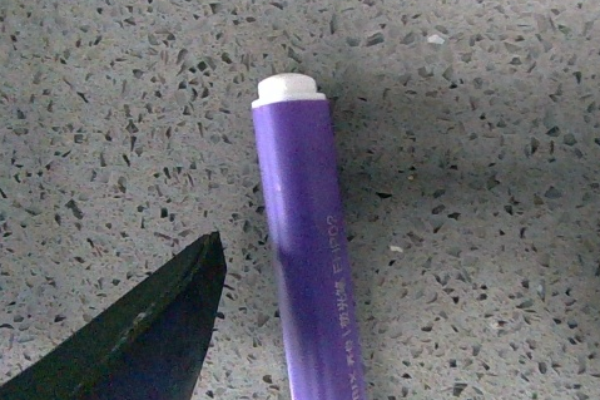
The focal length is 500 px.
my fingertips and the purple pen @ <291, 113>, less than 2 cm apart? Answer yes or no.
No

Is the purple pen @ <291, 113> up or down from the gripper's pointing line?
Up

